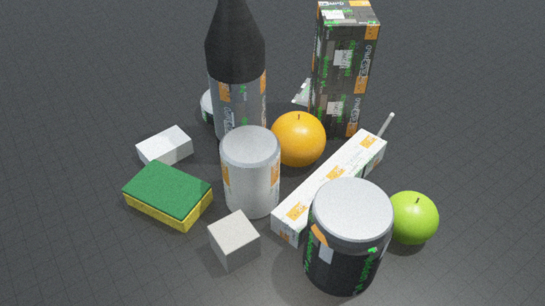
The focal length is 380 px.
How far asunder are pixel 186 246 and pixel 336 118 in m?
0.289

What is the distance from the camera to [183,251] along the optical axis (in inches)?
19.05

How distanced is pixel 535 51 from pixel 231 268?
0.798m

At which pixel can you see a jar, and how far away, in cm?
[347, 235], 36.3 cm

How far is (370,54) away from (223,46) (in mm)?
200

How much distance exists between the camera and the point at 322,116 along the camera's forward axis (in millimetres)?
590

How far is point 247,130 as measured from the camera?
1.573 ft

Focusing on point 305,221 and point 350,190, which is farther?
point 305,221

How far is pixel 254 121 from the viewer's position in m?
0.533

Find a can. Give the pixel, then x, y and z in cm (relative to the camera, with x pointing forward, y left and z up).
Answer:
(250, 170), at (44.2, 2.5, -2.0)

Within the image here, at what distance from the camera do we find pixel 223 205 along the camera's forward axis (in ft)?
1.751

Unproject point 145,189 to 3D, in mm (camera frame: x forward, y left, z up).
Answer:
(510, 168, -49)

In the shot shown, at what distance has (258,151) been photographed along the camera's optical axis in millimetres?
454

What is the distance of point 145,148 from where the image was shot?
0.570 m

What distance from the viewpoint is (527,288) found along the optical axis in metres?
0.453

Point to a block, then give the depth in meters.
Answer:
(234, 241), 0.442 meters

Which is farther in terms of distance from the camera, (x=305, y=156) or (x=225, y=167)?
(x=305, y=156)

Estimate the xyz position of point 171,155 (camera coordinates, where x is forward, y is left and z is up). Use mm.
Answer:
(575, 151, -4)

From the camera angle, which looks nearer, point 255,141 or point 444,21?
point 255,141

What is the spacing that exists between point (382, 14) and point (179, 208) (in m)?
0.721
